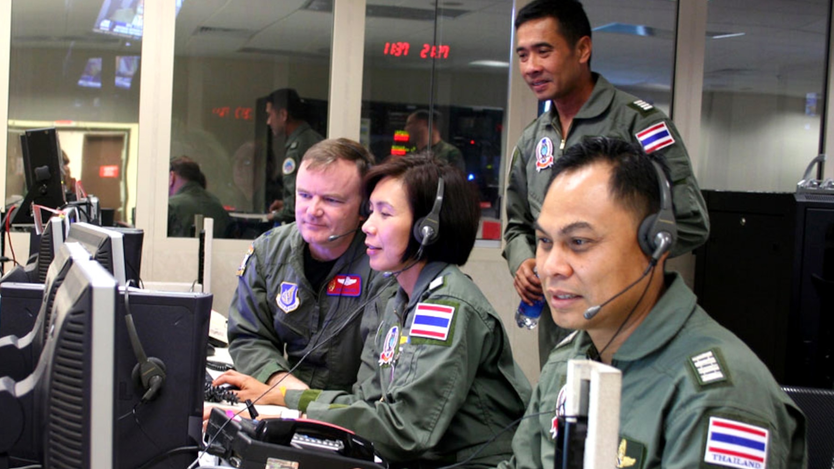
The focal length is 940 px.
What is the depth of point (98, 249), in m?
1.458
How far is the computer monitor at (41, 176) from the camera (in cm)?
291.8
